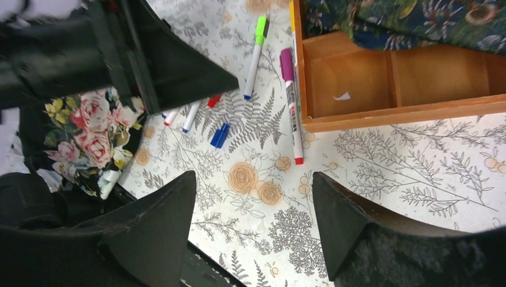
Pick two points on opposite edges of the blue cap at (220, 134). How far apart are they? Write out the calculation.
Physical size ≈ 3.4 cm
Edge pixels: (214, 147), (226, 124)
Apparent size = √((226 − 214)² + (147 − 124)²) = 26 px
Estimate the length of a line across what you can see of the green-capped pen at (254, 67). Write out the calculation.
Physical size ≈ 10.7 cm
Edge pixels: (248, 99), (264, 16)
Apparent size = √((264 − 248)² + (99 − 16)²) = 85 px
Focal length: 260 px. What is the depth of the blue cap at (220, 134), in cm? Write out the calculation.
Distance = focal length × physical size / apparent size = 260 × 3.4 / 26 = 34.0 cm
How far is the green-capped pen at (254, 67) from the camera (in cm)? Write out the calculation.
Distance = focal length × physical size / apparent size = 260 × 10.7 / 85 = 32.7 cm
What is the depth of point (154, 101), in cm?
20.1
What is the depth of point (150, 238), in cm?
8.5
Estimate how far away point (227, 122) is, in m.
0.35
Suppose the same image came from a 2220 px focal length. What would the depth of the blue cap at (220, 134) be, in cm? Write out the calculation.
Distance = focal length × physical size / apparent size = 2220 × 3.4 / 26 = 290.3 cm
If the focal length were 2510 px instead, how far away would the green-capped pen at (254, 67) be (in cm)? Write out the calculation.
Distance = focal length × physical size / apparent size = 2510 × 10.7 / 85 = 316.0 cm
